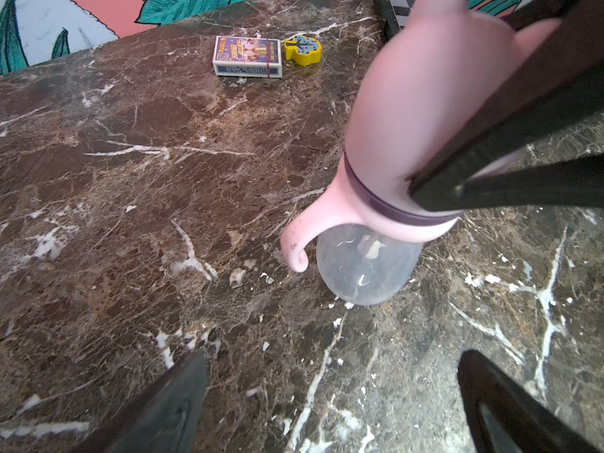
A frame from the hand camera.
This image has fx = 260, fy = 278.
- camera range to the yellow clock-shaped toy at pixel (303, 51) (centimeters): 37.7
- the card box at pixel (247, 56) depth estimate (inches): 13.7
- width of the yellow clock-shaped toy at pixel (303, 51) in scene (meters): 0.053
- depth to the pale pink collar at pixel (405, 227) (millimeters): 110
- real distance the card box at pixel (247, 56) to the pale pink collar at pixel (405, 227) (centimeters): 34.3
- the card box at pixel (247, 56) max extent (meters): 0.089
